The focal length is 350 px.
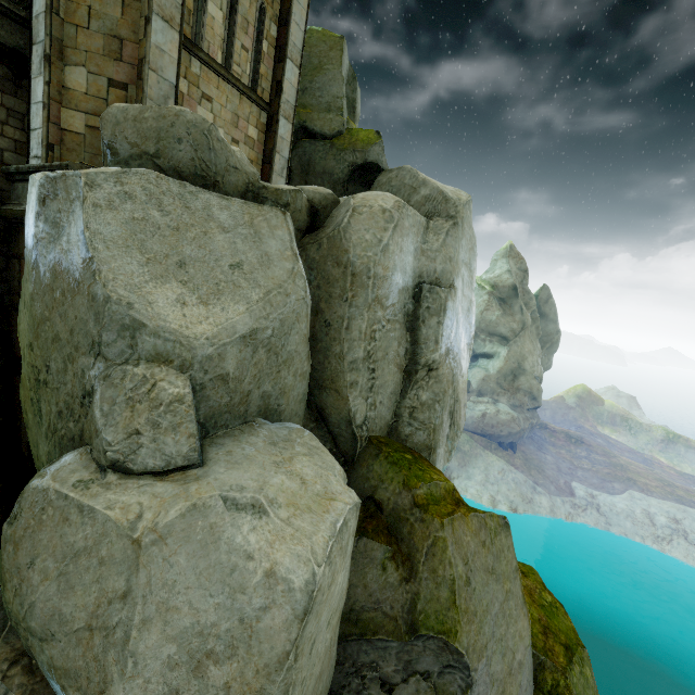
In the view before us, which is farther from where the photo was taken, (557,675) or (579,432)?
(579,432)

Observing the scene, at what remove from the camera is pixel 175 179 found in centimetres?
619

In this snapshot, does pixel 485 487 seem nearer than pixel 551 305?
Yes

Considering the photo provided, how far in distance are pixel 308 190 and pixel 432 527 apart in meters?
8.88

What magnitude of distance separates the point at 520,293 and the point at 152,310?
202 feet

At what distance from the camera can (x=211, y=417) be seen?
573 cm

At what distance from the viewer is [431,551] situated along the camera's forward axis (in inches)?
289

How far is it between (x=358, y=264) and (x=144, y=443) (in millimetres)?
5703

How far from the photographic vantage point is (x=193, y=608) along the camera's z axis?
3.90m

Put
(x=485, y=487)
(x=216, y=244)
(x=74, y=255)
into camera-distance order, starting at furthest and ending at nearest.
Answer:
(x=485, y=487), (x=216, y=244), (x=74, y=255)

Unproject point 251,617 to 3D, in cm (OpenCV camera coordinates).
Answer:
(-109, 305, 393)

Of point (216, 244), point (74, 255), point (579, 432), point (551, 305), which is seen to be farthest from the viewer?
point (551, 305)

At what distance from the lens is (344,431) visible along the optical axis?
9195mm

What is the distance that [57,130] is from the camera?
7.51 m

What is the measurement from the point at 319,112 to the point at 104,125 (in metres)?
9.80

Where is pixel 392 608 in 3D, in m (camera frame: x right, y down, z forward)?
(0.92, 5.33, 7.09)

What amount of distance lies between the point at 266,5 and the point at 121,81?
5678 mm

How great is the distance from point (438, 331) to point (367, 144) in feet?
28.8

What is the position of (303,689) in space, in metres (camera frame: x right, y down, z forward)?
(-0.54, 4.20, 4.27)

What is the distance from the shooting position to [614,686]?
1115 inches

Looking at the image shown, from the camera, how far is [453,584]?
283 inches

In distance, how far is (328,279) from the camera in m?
8.65

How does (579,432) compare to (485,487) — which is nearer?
(485,487)
